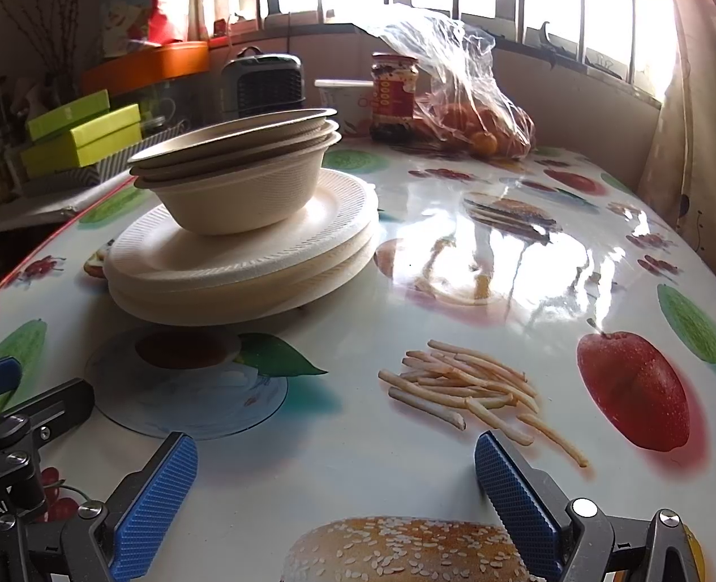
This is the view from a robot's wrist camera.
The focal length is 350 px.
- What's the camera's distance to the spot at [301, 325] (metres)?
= 0.163
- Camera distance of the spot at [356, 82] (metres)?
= 0.455
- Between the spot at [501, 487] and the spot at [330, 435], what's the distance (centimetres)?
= 6.2
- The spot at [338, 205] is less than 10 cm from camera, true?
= no
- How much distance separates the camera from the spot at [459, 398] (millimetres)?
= 131
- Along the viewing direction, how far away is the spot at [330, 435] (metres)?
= 0.116
